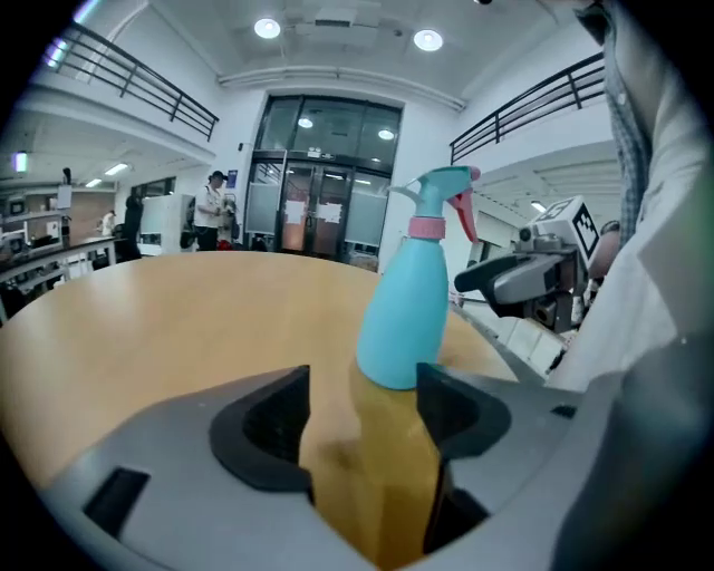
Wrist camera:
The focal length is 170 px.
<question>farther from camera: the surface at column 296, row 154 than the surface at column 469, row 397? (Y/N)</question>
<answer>Y.</answer>
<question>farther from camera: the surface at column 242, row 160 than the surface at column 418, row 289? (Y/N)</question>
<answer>Y.</answer>
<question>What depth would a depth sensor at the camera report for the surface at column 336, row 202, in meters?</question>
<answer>3.48</answer>
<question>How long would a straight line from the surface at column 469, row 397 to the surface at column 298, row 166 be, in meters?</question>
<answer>4.35</answer>
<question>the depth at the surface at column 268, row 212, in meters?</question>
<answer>3.40</answer>
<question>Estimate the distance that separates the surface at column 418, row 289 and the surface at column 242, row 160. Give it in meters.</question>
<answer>4.61</answer>
